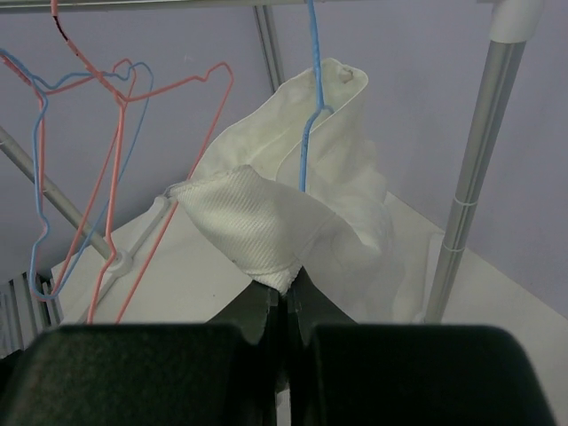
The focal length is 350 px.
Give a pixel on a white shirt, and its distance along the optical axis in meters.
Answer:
(266, 222), 0.109 meters

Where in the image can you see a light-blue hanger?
[318,90]

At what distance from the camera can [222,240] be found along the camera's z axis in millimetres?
114

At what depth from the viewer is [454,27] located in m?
0.43

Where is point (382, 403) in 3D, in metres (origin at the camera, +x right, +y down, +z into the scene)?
(0.008, 0.016, 0.030)

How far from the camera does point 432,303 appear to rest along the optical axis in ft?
1.60

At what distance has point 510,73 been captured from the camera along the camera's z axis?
216 millimetres

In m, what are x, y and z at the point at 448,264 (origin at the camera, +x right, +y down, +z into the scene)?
(0.184, 0.054, 0.396)

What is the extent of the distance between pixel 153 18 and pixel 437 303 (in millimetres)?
690

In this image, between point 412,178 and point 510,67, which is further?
point 412,178

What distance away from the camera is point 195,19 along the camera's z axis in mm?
685

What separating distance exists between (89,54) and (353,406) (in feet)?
2.47

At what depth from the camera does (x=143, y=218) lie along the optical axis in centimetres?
81.7

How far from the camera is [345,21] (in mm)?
578

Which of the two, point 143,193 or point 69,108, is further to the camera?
point 143,193

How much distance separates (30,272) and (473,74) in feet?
3.07

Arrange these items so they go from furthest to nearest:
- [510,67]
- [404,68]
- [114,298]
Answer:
1. [114,298]
2. [404,68]
3. [510,67]

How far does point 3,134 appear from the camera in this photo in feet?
1.57

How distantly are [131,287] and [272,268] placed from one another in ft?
2.29
